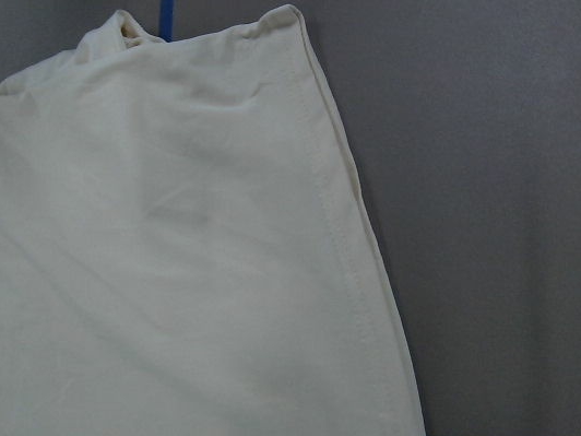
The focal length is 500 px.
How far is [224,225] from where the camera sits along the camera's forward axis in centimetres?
32.1

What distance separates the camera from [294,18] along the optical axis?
333 millimetres

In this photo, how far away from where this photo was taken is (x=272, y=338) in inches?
11.69

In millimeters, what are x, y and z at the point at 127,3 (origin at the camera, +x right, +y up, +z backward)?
(-118, 155, -367)

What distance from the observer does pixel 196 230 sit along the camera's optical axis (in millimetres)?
324

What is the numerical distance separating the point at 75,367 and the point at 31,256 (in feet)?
0.283

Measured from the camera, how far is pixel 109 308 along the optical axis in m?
0.325

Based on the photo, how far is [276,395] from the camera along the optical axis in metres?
0.289

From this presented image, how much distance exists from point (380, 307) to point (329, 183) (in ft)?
0.263

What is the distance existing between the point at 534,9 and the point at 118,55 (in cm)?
26.6

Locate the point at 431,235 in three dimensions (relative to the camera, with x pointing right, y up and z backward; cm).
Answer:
(8.2, -1.0, -29.1)

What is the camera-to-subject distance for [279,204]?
31.4cm

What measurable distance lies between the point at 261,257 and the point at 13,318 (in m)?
0.180

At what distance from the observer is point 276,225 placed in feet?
1.026

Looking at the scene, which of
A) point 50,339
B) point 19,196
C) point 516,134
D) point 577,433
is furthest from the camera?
point 19,196

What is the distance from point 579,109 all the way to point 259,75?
193 mm

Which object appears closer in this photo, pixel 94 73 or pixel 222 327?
pixel 222 327

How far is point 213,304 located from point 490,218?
0.171 m

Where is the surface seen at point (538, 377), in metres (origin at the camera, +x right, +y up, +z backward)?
(0.132, -0.085, -0.266)

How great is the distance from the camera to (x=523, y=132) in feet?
0.946

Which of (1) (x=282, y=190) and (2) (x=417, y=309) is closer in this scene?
(2) (x=417, y=309)

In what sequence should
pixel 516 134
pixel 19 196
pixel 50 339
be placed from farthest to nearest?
pixel 19 196, pixel 50 339, pixel 516 134

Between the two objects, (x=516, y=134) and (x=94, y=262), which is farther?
(x=94, y=262)
